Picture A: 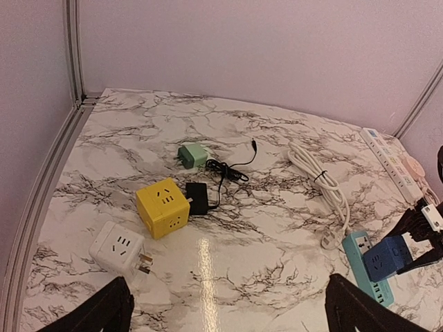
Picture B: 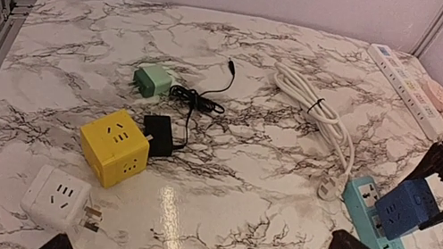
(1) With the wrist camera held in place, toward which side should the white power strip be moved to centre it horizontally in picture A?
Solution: Left
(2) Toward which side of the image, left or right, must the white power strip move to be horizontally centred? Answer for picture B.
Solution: Left
